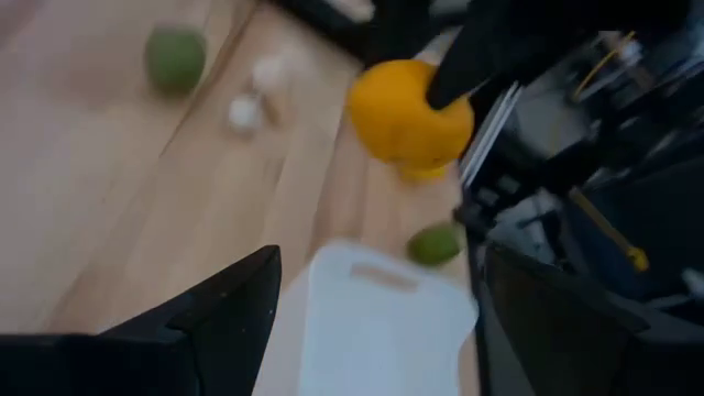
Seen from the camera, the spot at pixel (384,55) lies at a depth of one hundred ninety-nine millimetres.
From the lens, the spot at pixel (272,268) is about ninety-six millimetres away.
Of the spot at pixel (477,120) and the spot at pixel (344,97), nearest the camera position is the spot at pixel (344,97).
